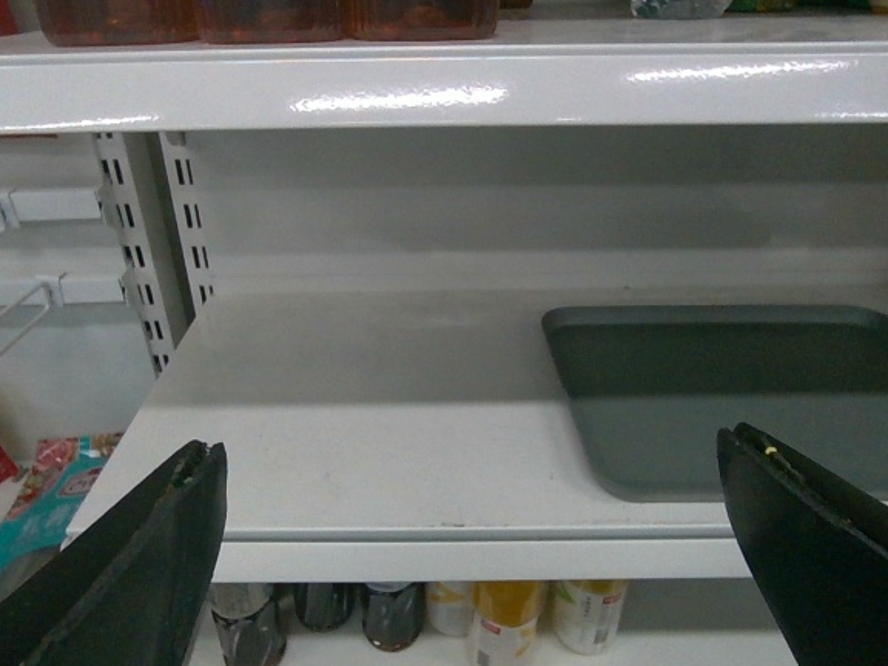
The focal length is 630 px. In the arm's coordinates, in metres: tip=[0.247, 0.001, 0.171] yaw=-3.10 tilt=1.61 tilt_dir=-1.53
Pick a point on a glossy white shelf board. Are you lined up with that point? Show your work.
Glossy white shelf board: at (353, 79)
Where the gripper would land if it went straight down: below the image
Error right in the image ~ -0.030 m
Error up in the image ~ 0.177 m
Image right, in the arm's axes = (cos(yaw), sin(yaw)) = (cos(-3.10), sin(-3.10)) = (-0.999, -0.042)
Image up, in the arm's axes = (-sin(yaw), cos(yaw)) = (0.042, -0.999)
Move = error right * image right + error up * image up = -0.030 * (-0.999, -0.042) + 0.177 * (0.042, -0.999) = (0.037, -0.176) m
Target = tip + move = (0.247, 0.001) + (0.037, -0.176) = (0.284, -0.175) m
Length of the move = sqrt(0.037**2 + (-0.176)**2) = 0.180 m
Lined up (within 0.02 m)? 0.180 >= 0.02, so no
